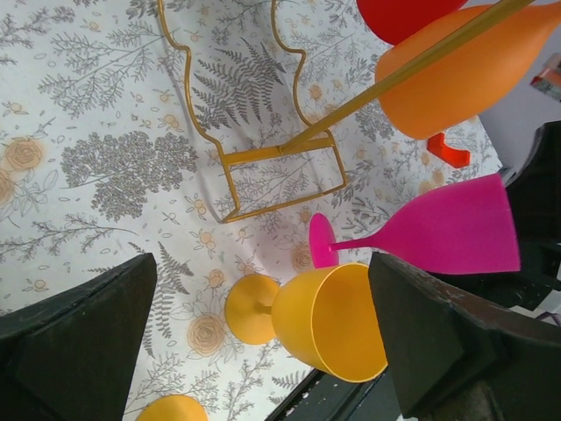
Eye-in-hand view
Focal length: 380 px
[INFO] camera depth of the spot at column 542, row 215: 0.33 meters
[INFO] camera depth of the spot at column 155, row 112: 0.39 meters
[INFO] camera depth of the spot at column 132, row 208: 0.37 meters
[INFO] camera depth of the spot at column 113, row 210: 0.36 meters
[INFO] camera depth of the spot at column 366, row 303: 0.31 meters
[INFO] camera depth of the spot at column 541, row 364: 0.06 meters
